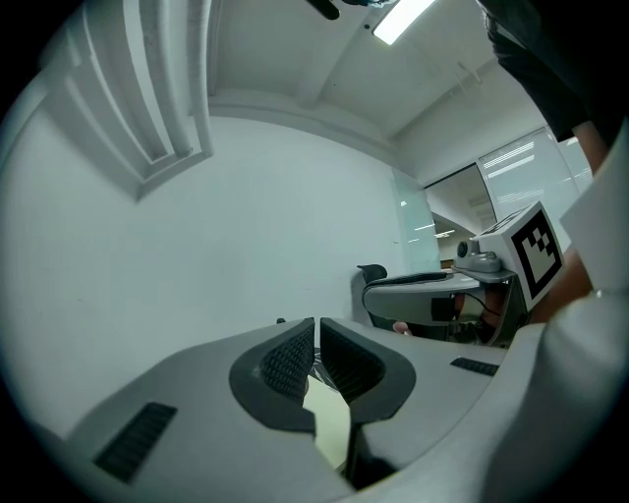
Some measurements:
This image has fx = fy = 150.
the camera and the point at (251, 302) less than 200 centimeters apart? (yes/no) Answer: yes
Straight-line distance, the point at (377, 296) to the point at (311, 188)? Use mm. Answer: 1325 millimeters
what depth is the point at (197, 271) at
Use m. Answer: 0.836 meters
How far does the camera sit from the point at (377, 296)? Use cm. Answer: 12.5 centimeters
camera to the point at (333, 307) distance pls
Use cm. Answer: 118.6 centimeters
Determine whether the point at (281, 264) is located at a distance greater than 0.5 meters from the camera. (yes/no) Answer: yes
